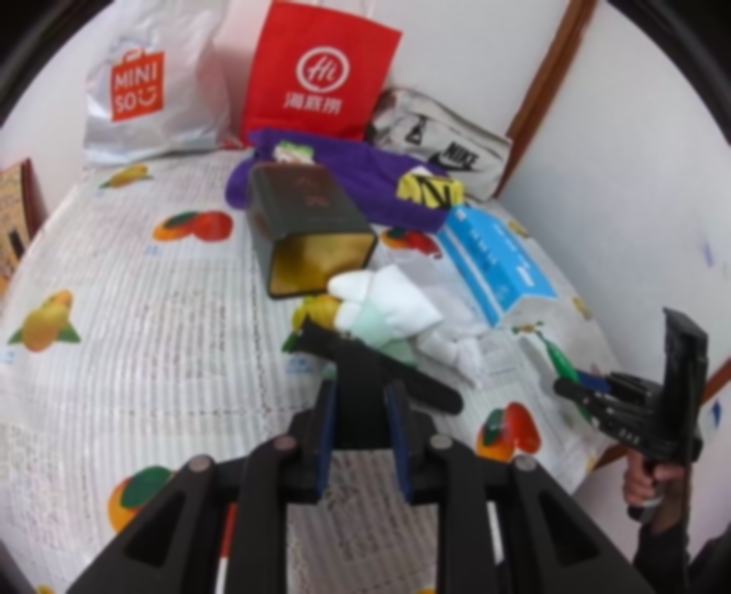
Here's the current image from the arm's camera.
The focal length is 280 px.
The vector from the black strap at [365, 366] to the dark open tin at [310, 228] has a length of 3.9 inches.
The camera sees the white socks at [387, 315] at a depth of 7.5 inches.
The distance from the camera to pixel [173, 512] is 1.7 inches.
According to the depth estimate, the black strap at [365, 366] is 5.0 inches from the camera.
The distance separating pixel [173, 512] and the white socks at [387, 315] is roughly 6.6 inches.
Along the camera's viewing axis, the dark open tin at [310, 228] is 6.9 inches out.
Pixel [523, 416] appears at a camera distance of 8.5 inches.
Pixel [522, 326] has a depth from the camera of 11.7 inches.
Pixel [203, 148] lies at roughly 12.7 inches from the camera.
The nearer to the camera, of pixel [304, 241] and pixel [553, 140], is pixel [304, 241].
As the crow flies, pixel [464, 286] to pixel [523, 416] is 6.3 inches.
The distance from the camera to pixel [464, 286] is 12.2 inches.
